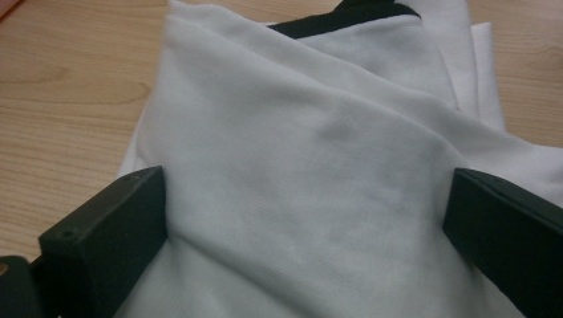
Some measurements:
1. What's the depth of the folded white cloth seen at (x=319, y=151) in this frame (m)? Answer in a sentence.
From the viewpoint of this photo, the folded white cloth seen at (x=319, y=151) is 0.081 m away.
2. How much distance separates the camera from the spot at (x=229, y=153) (m)? Answer in a sentence.
In camera coordinates, the spot at (x=229, y=153) has a depth of 0.085 m.
3. Depth reading at the spot at (x=507, y=64) (m)? Answer in a sentence.
The range from the camera to the spot at (x=507, y=64) is 0.147 m.
4. Checking: how far is the folded white cloth seen at (x=319, y=151) from the spot at (x=351, y=229) (m)? Answer in a sentence.
The real-world distance between the folded white cloth seen at (x=319, y=151) and the spot at (x=351, y=229) is approximately 0.023 m.
5. Give an estimate of the distance between the spot at (x=229, y=153) and the spot at (x=470, y=203). (in m) Answer in a sentence.
The 3D distance between the spot at (x=229, y=153) and the spot at (x=470, y=203) comes to 0.067 m.
6. Is the spot at (x=351, y=229) nearer the camera than the spot at (x=75, y=141), or is it the reverse? Answer in a sentence.
The spot at (x=351, y=229) and the spot at (x=75, y=141) differ in depth, and the closer of them is the spot at (x=351, y=229).
